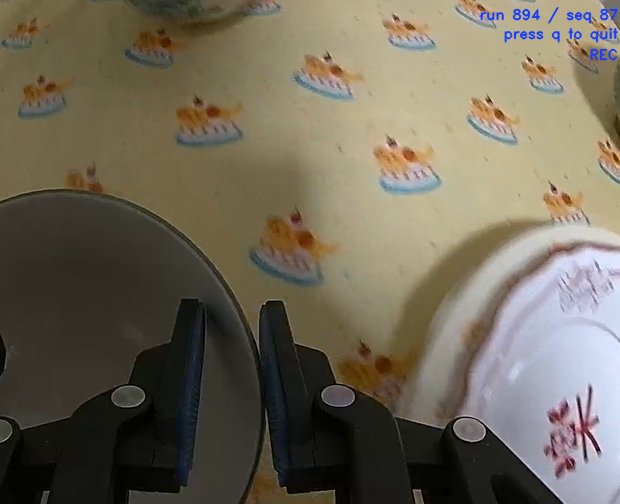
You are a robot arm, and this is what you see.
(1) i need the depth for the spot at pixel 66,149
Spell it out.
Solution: eight inches
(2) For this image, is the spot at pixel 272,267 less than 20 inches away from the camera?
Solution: yes
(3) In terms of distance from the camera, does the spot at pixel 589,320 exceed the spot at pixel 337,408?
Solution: yes
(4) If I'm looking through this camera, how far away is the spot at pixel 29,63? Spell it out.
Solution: nine inches
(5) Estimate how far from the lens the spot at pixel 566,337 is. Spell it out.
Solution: seven inches
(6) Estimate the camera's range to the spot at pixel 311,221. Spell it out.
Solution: nine inches
